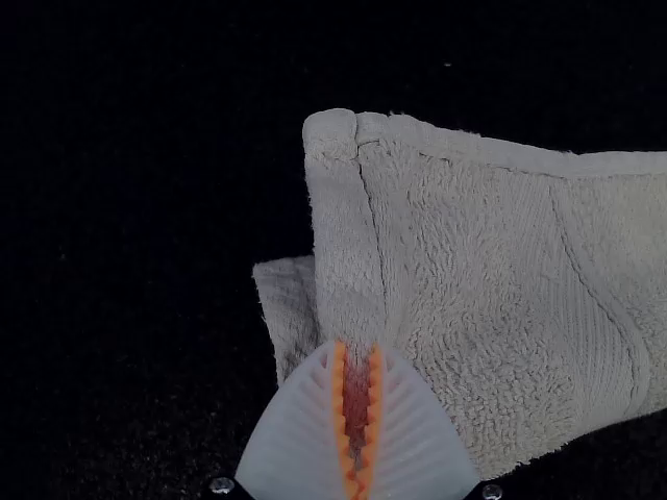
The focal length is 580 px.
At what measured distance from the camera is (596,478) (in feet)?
0.61

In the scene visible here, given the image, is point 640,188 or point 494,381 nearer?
point 494,381

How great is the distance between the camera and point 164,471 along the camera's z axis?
18.3 cm

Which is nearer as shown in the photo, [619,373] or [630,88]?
[619,373]

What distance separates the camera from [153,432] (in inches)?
7.33

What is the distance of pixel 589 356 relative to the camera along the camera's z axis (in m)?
0.15

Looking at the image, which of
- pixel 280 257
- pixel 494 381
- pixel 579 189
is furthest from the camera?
pixel 280 257

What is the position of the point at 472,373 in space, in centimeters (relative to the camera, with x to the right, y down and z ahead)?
(2.9, 3.0, 14.8)

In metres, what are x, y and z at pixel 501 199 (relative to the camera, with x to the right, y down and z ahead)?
(0.041, -0.018, 0.166)

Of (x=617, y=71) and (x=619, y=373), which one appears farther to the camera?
(x=617, y=71)

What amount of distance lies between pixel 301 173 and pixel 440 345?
0.09m

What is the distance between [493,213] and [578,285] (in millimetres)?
35

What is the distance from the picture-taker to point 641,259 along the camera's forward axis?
0.17 metres

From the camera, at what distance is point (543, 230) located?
167mm

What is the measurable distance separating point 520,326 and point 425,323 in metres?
0.03

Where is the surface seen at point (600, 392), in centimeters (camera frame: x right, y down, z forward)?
(6.9, 3.9, 15.1)

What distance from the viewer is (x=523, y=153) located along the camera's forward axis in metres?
0.17

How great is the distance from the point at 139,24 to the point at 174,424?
7.03 inches

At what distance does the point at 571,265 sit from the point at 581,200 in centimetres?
2.2

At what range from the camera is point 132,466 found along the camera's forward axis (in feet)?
0.60

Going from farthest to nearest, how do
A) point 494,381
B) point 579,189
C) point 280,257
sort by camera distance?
point 280,257 > point 579,189 > point 494,381

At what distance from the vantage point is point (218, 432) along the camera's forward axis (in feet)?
0.61

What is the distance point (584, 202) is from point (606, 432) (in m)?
0.09
